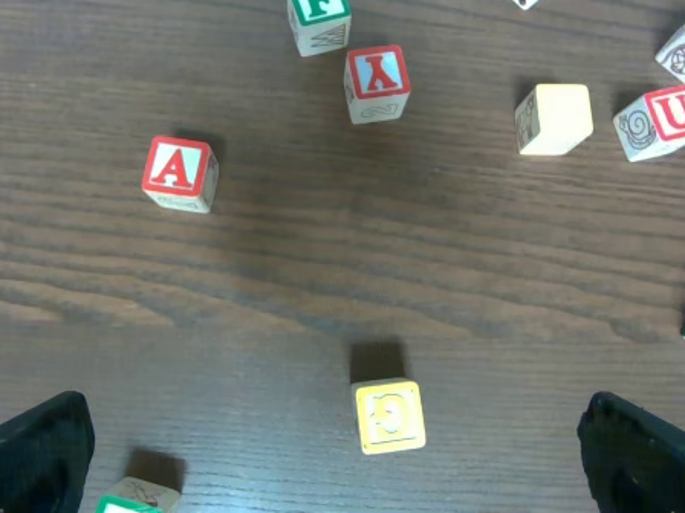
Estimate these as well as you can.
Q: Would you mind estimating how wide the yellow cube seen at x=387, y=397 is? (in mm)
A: about 30 mm
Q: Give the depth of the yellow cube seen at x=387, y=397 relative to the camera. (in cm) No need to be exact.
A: about 23 cm
